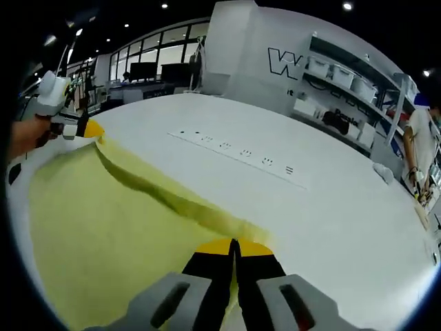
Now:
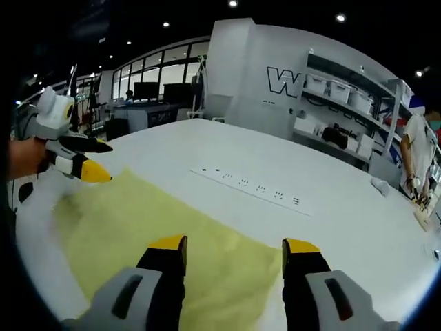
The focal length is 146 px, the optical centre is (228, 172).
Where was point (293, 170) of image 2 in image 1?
[288, 141]
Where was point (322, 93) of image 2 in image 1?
[325, 76]
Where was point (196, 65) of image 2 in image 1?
[195, 45]
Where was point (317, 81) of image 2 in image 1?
[319, 63]
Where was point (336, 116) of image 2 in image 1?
[338, 101]
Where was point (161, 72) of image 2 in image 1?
[159, 53]
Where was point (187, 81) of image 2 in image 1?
[185, 61]
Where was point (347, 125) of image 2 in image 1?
[349, 112]
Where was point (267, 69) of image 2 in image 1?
[268, 50]
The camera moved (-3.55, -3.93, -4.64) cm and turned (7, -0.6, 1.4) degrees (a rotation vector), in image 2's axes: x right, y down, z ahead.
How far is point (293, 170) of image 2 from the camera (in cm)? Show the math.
Match in image 1: (288, 141)
Lens distortion: too large to triangulate
Depth ≈ 42.9 cm
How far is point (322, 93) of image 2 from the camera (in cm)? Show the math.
Match in image 1: (325, 76)
Lens distortion: too large to triangulate
Depth ≈ 133.3 cm
